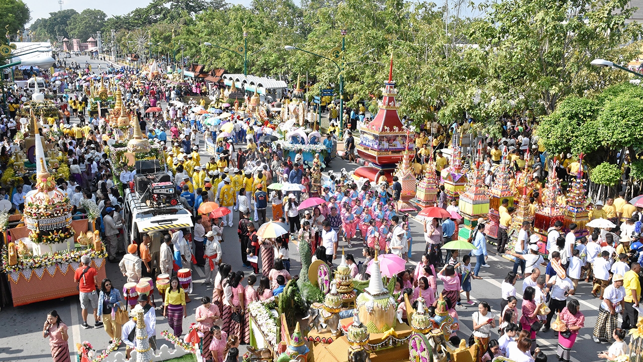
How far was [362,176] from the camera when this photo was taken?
19.3 meters

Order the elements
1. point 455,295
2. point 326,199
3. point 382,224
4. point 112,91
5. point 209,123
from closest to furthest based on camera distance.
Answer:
1. point 455,295
2. point 382,224
3. point 326,199
4. point 209,123
5. point 112,91

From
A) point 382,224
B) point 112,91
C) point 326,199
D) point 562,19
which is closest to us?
point 382,224

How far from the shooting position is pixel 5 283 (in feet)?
36.2

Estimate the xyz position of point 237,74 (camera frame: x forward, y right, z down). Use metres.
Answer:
(45.78, -6.66, -8.50)

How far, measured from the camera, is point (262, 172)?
1706 centimetres

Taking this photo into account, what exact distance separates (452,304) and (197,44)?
177 feet

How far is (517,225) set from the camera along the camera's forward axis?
14188 millimetres

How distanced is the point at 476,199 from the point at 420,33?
13003 millimetres

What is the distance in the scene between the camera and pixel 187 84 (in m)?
52.2

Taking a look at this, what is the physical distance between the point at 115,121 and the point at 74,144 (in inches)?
169

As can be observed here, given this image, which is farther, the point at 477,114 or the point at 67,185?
the point at 477,114

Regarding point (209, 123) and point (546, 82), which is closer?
point (546, 82)

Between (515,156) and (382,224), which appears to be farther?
(515,156)

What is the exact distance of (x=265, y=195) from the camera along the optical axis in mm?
15586

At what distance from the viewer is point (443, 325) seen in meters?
7.90

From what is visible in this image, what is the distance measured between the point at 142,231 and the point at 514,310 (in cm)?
721

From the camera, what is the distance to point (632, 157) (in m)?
16.7

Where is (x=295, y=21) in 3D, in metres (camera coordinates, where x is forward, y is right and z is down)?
(56.09, -2.57, -15.56)

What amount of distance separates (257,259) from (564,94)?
1212 centimetres

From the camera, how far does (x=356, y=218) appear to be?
565 inches

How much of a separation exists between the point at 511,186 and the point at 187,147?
45.2 feet

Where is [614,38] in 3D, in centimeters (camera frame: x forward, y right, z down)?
(1756, 895, -433)
